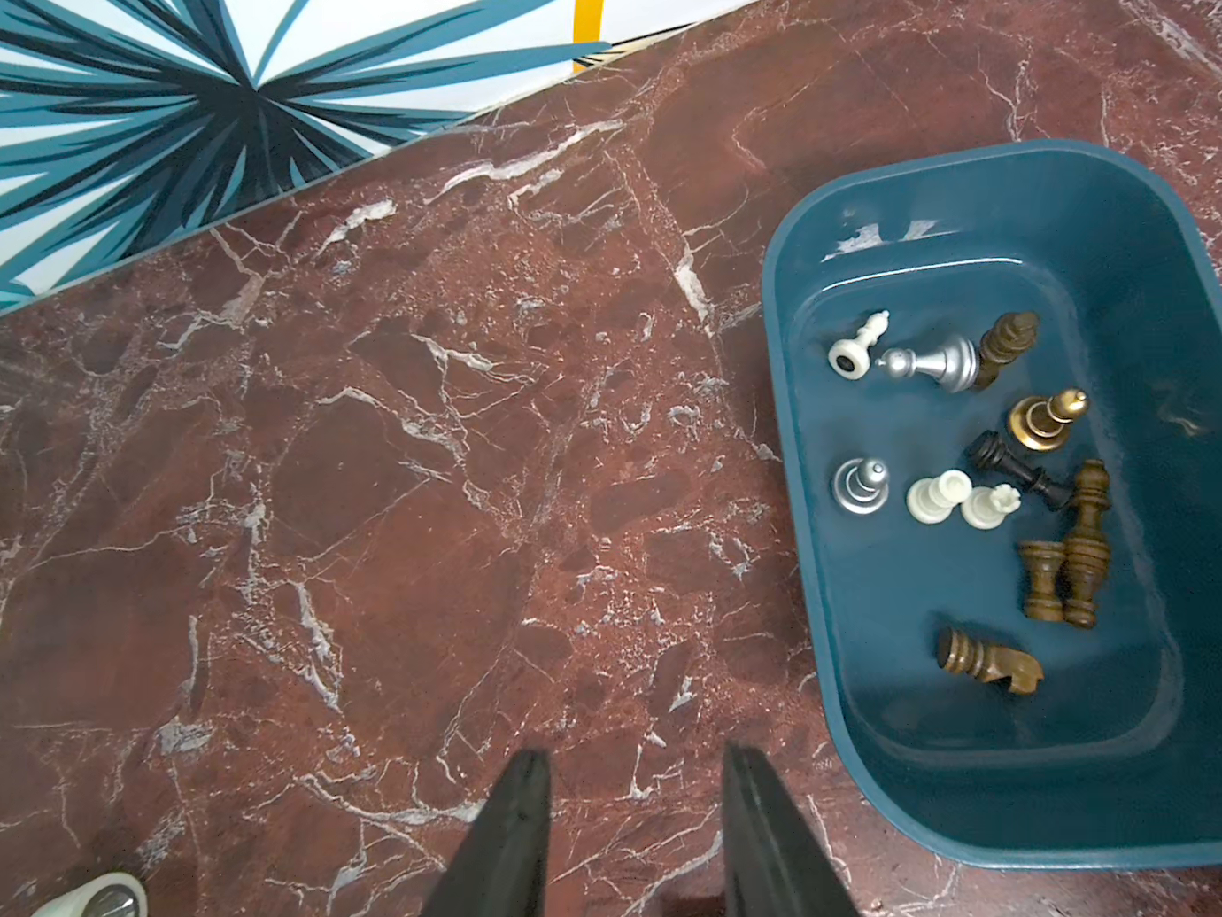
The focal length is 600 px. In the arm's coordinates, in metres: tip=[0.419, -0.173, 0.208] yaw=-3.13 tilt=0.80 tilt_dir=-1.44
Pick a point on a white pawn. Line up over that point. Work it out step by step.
White pawn: at (938, 494)
Spot straight below the gripper: (686, 689)
Offset right in the image: about 0.116 m
Offset up in the image: about 0.077 m
Image right, in the arm's axes = (cos(yaw), sin(yaw)) = (cos(-3.13), sin(-3.13)) = (-1.000, -0.012)
Image up, in the arm's axes = (-sin(yaw), cos(yaw)) = (0.012, -1.000)
Move = offset right * image right + offset up * image up = 0.116 * (-1.000, -0.012) + 0.077 * (0.012, -1.000) = (-0.115, -0.078) m
Target = tip + move = (0.419, -0.173) + (-0.115, -0.078) = (0.304, -0.251) m
Length of the move = sqrt((-0.115)^2 + (-0.078)^2) = 0.139 m
Lined up before the move (within 0.02 m)? 0.139 >= 0.02, so no
